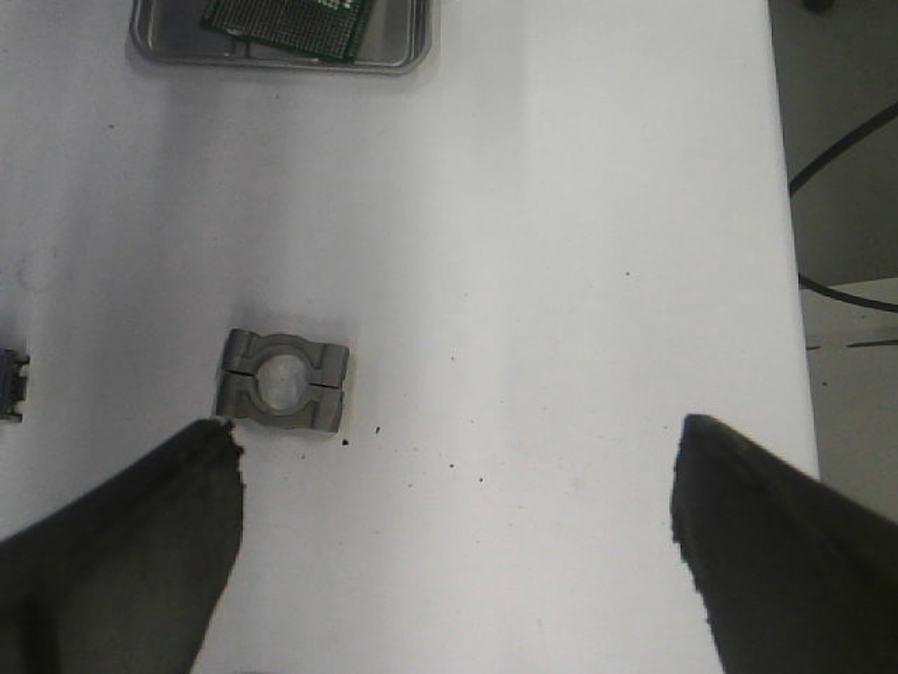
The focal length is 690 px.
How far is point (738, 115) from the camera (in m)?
0.347
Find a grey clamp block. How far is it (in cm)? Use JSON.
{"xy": [316, 410], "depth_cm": 29.5}
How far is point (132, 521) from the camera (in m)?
0.078
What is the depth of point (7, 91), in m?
0.335
